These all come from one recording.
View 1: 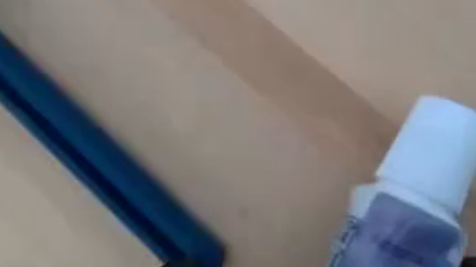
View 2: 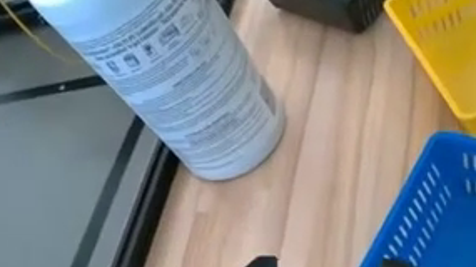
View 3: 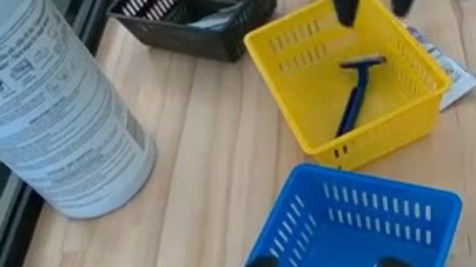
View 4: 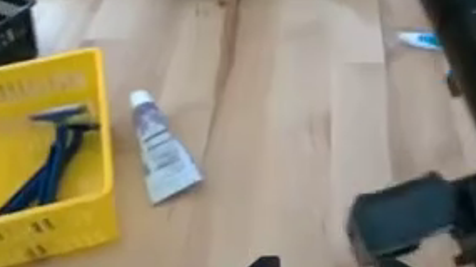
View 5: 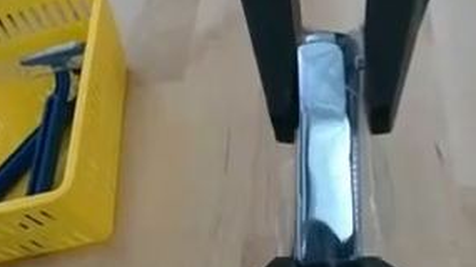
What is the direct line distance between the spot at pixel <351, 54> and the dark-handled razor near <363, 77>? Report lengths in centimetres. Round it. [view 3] 4
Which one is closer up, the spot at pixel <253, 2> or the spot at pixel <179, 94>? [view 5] spot at pixel <253, 2>
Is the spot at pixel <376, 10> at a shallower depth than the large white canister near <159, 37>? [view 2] No
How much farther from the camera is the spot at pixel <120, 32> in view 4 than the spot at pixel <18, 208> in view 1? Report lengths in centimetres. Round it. 41
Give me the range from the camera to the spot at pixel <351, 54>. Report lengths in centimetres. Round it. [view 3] 49
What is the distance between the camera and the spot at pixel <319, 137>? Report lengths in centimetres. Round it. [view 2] 47
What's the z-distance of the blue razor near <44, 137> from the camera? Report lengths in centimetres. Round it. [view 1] 13
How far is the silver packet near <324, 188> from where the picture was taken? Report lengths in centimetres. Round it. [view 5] 10
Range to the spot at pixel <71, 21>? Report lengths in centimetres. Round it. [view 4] 56
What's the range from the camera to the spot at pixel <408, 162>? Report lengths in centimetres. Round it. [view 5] 24
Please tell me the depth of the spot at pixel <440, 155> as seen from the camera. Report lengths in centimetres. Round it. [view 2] 35
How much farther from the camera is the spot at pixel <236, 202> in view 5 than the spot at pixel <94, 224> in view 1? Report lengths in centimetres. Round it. 13
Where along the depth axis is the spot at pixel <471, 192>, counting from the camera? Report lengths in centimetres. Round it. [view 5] 22
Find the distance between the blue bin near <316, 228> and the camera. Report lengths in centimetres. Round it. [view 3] 39
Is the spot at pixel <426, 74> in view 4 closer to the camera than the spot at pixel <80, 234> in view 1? No
